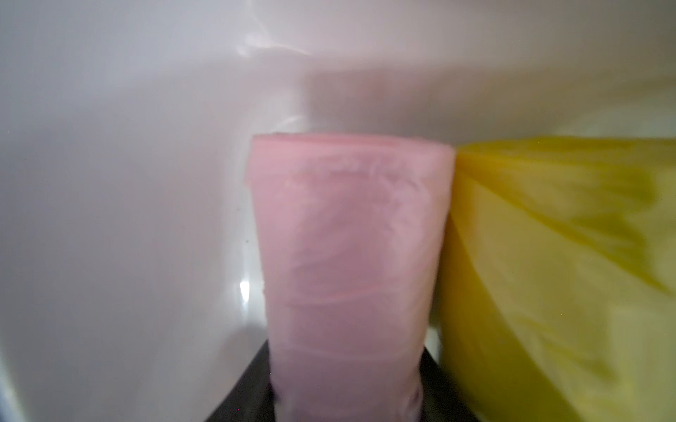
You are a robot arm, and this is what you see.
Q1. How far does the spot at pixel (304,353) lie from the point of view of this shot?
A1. ~5.6 centimetres.

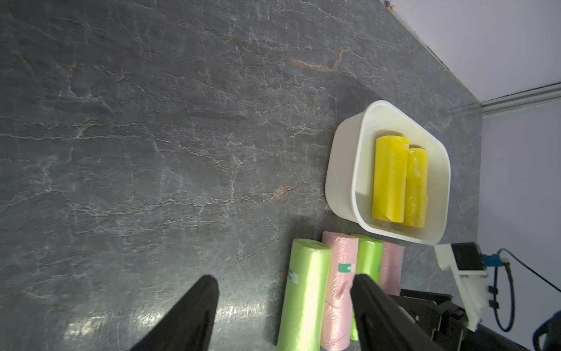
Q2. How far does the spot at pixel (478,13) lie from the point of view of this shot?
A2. ~40.0 centimetres.

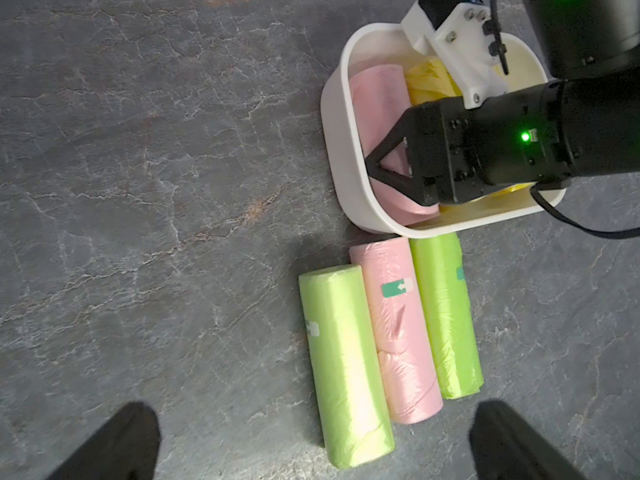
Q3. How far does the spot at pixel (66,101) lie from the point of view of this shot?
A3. ~25.6 centimetres.

